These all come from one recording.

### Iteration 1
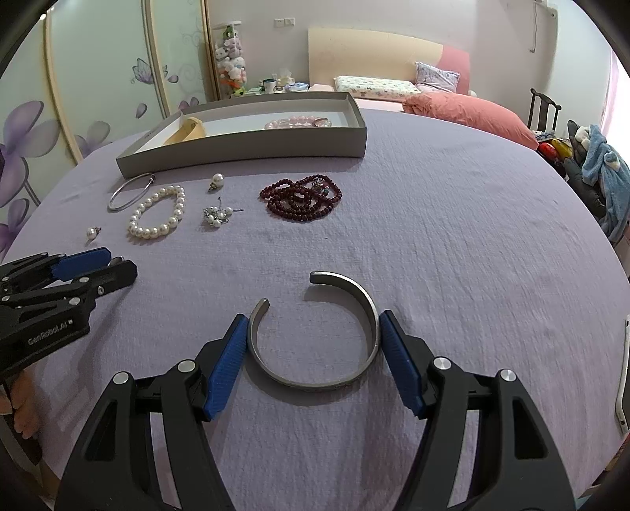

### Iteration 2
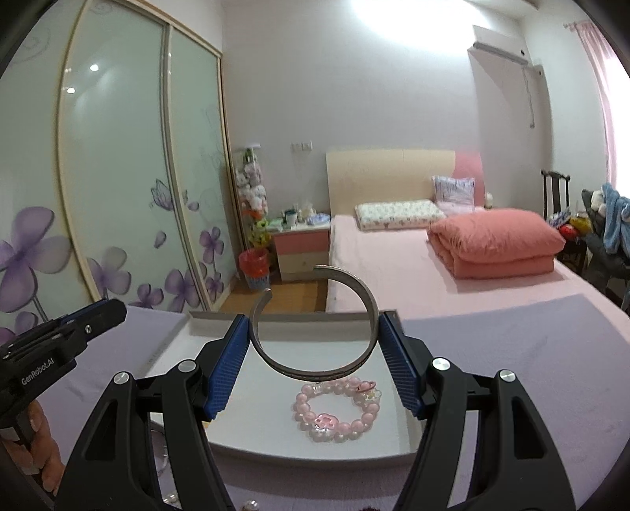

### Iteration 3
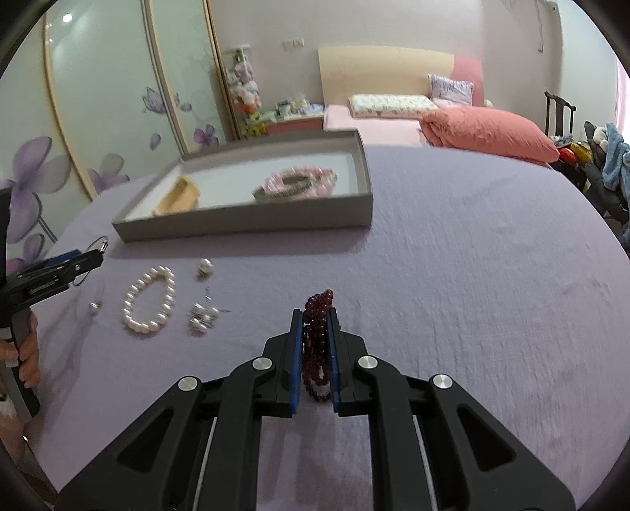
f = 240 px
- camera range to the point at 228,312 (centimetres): 17
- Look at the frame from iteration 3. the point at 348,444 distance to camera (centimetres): 10
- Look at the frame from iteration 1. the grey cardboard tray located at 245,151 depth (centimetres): 24
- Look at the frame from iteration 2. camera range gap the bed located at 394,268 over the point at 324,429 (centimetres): 98
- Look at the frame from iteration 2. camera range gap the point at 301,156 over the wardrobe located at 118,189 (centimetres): 115
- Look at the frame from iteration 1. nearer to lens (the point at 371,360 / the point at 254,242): point at 371,360
